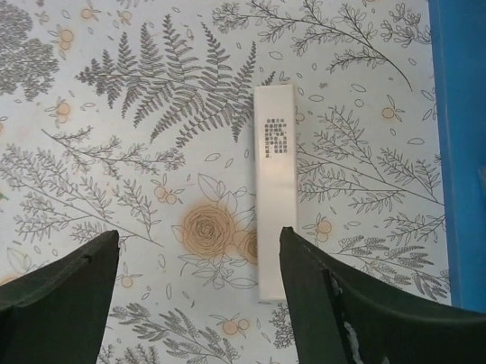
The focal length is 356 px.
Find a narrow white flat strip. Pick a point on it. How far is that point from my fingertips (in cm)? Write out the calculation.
Where the fingertips would meet: pixel (198, 238), depth: about 14.9 cm
Narrow white flat strip: pixel (276, 194), depth: about 24.7 cm
Forward = object depth - fingertip depth = 24.7 - 14.9 = 9.8 cm
Right of the fingertips: about 5.3 cm
Down from the fingertips: about -1.8 cm
Total distance = sqrt(forward^2 + right^2 + down^2) = sqrt(9.8^2 + 5.3^2 + (-1.8)^2) = 11.3 cm
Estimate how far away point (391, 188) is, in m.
0.262
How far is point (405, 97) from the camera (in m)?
0.261
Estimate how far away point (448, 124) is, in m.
0.249
